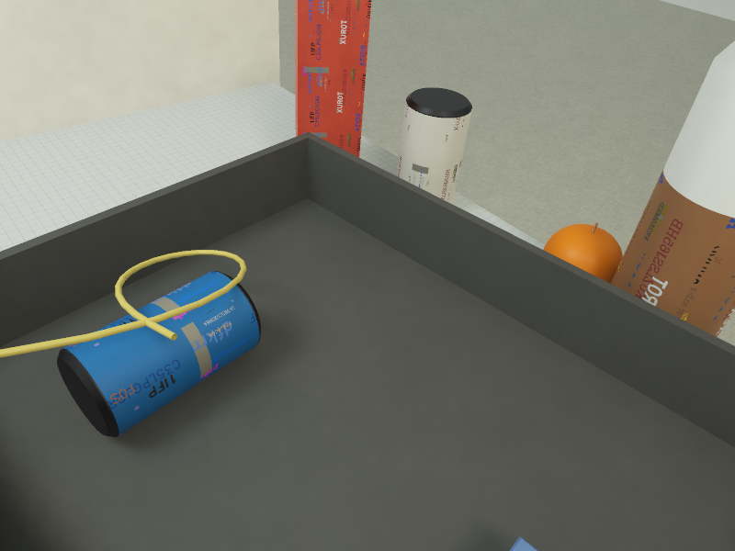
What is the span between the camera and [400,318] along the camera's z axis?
490 mm

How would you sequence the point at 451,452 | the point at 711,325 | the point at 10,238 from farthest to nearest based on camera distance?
the point at 10,238 → the point at 711,325 → the point at 451,452

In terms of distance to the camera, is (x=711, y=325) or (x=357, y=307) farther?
(x=357, y=307)

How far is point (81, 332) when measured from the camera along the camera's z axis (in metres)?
0.449

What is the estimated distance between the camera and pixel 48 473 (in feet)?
1.171

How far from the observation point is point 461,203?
2.127 feet

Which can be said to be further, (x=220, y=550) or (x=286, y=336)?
(x=286, y=336)

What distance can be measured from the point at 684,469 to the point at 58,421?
1.410 ft

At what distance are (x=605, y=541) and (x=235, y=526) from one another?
0.226 m

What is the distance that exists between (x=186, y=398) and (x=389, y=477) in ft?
0.506

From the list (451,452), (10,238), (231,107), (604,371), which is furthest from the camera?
(231,107)

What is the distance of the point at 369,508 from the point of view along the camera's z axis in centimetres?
35.6

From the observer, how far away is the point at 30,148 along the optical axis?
66.7 cm

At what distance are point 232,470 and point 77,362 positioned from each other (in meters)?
0.117

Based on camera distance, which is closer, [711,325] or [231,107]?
[711,325]

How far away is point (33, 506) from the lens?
34.0cm

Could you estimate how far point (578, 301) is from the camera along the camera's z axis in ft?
1.471

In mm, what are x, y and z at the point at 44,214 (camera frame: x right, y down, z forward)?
(-322, -61, 570)

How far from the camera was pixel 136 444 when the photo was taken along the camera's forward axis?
1.238 ft

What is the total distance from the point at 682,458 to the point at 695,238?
155mm

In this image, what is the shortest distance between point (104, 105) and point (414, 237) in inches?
18.23

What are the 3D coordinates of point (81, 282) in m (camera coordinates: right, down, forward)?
(-0.230, 0.006, 0.458)

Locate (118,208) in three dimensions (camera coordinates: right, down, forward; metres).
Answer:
(-0.200, -0.054, 0.459)
